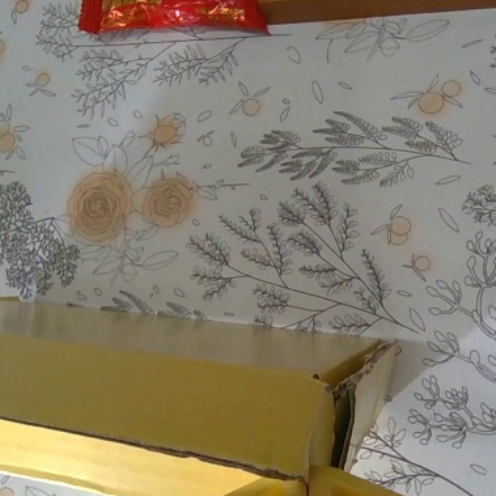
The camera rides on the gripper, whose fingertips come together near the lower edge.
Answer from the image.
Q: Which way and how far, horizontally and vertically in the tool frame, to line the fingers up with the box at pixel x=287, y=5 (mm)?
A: 6 millimeters left, then 97 millimeters up
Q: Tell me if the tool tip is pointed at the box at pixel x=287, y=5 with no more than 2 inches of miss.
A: No
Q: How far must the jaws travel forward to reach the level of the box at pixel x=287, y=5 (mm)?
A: 216 millimeters
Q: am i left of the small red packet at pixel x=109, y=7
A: No
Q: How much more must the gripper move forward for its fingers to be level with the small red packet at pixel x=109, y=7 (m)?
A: 0.245 meters
